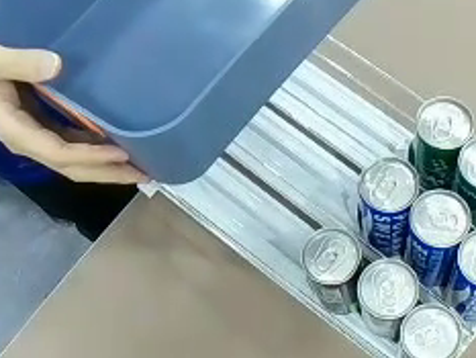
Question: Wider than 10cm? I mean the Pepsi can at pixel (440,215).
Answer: no

